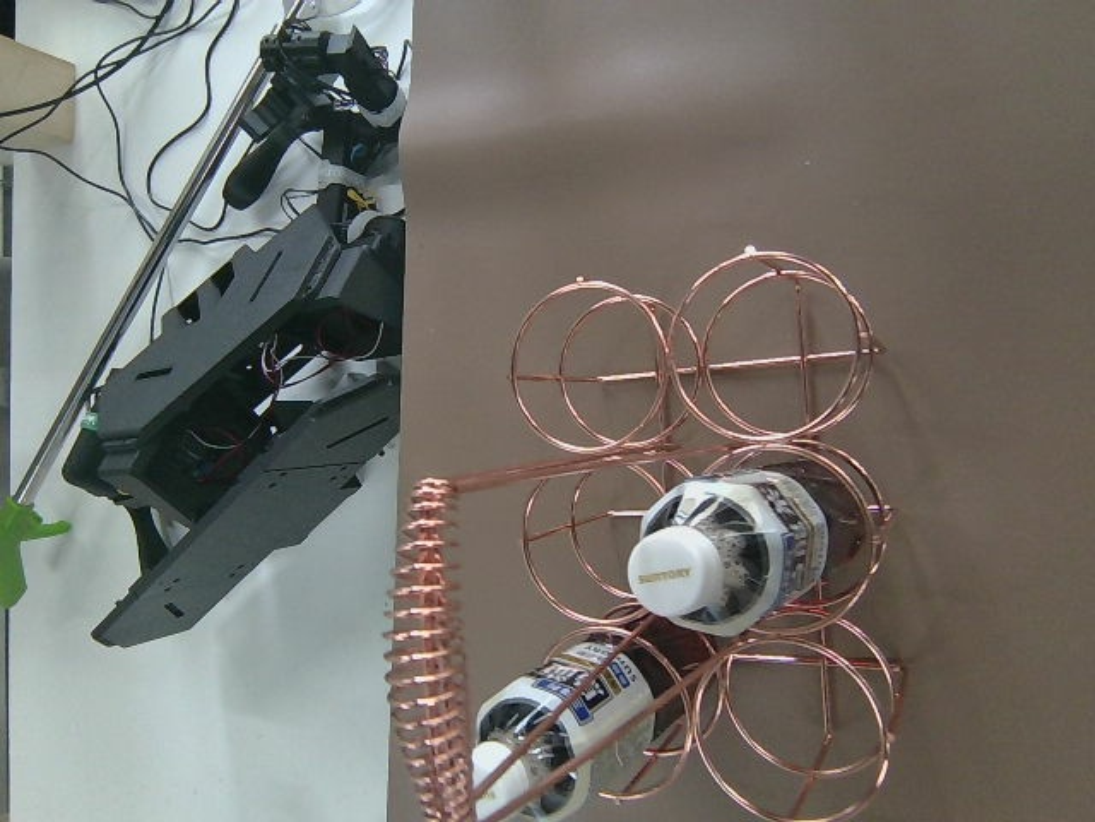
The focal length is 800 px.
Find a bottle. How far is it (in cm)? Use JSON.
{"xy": [736, 543], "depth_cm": 29.1}
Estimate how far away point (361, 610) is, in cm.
74.3
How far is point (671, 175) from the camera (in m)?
0.500
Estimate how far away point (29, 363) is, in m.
0.959
